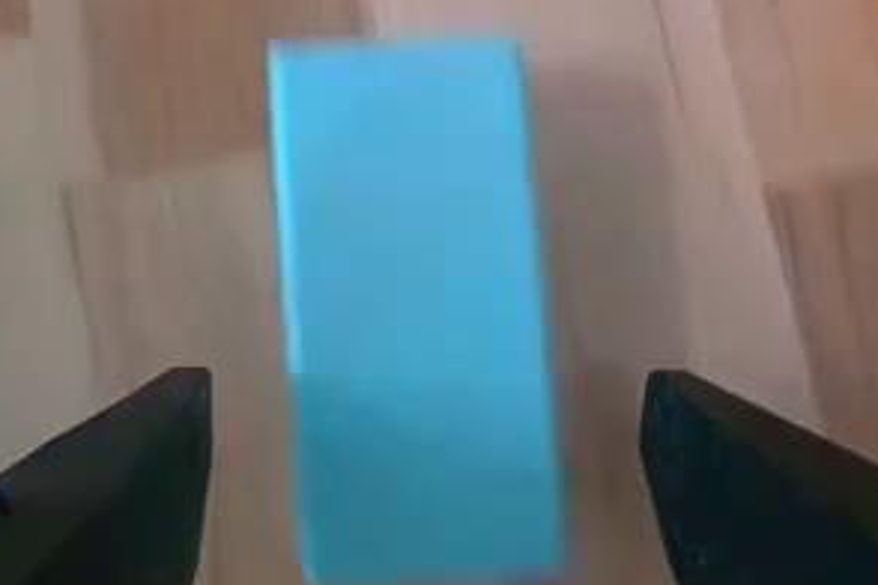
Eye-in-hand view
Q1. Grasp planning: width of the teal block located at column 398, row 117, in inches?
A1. roughly 1.1 inches

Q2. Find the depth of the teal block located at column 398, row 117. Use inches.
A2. roughly 4.3 inches

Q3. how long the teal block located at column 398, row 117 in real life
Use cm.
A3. roughly 6.0 centimetres

